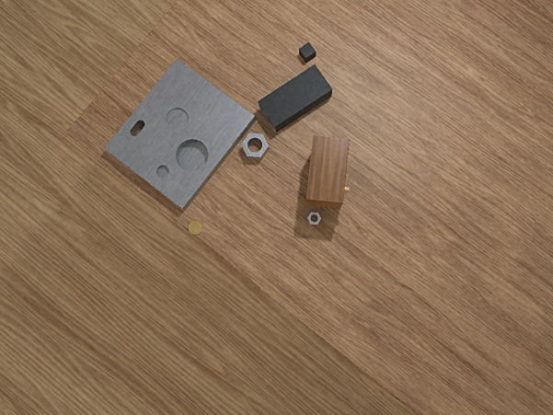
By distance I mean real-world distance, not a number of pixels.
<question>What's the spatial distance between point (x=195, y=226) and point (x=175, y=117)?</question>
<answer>approx. 7 in</answer>
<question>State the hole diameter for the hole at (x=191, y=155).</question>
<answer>approx. 2 in</answer>
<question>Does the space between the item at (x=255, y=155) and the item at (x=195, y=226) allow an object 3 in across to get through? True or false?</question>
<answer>true</answer>
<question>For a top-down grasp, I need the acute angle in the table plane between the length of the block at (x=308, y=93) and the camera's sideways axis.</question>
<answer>approx. 33°</answer>
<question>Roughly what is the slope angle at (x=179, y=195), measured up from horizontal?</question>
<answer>approx. 0°</answer>
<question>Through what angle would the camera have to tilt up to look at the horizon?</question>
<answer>approx. 82°</answer>
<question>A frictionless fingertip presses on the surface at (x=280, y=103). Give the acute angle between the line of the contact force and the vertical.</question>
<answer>approx. 0°</answer>
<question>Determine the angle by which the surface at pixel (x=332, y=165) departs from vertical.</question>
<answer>approx. 90°</answer>
